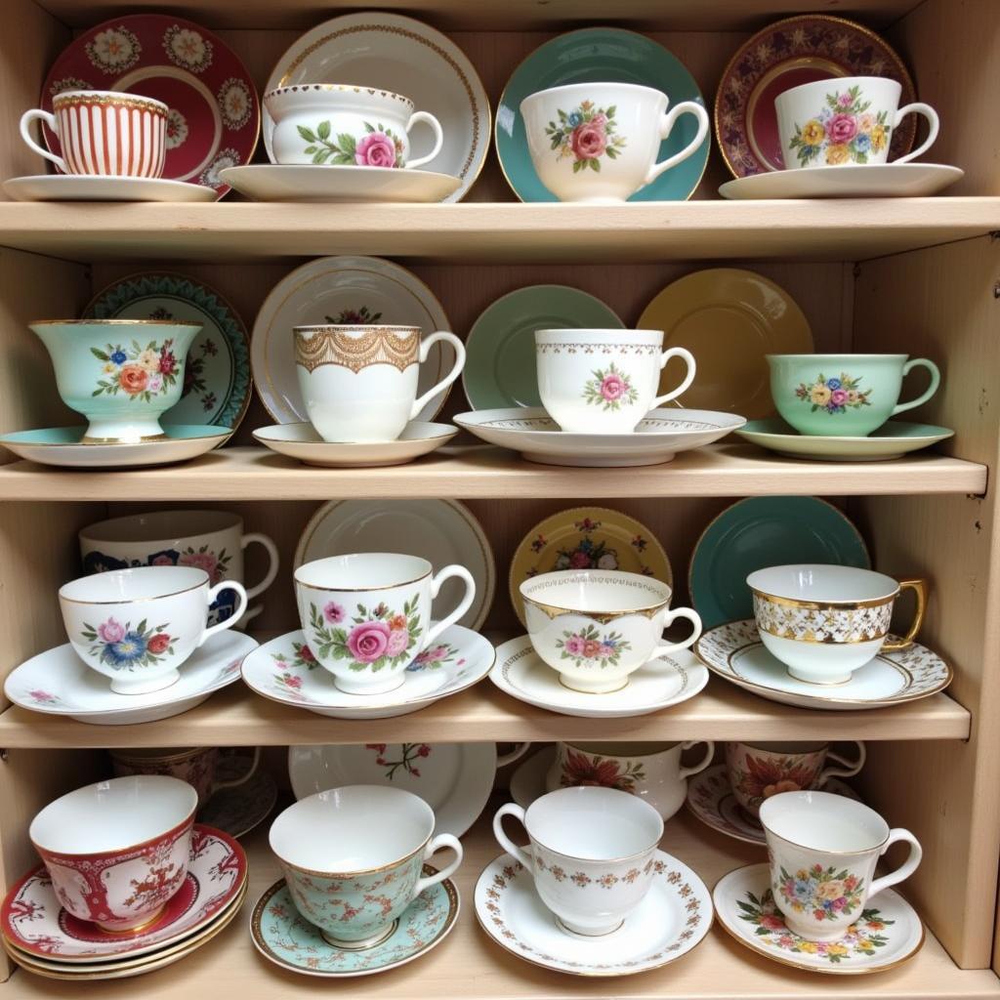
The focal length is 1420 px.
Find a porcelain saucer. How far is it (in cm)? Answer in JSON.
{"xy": [598, 446], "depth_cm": 88.0}
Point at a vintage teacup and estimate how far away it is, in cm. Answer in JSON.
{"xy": [181, 550], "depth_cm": 100.1}
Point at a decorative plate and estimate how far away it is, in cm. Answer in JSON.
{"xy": [400, 74], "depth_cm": 100.6}
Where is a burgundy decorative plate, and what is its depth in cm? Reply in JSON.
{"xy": [173, 82], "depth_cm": 100.2}
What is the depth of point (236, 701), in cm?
95.2
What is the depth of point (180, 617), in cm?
91.7
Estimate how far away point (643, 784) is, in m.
1.03
